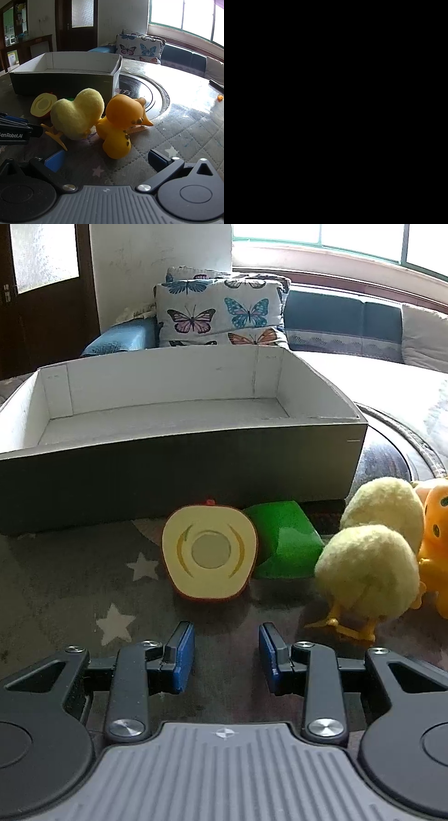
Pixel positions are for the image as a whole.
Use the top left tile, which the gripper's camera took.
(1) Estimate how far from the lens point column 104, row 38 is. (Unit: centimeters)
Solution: 184.1 cm
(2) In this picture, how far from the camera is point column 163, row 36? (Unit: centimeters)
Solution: 185.7 cm
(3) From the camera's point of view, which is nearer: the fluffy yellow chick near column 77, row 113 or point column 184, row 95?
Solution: the fluffy yellow chick near column 77, row 113
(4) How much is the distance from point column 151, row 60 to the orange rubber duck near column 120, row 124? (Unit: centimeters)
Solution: 154.6 cm
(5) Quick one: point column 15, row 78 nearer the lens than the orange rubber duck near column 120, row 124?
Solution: no
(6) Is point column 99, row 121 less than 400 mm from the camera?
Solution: yes
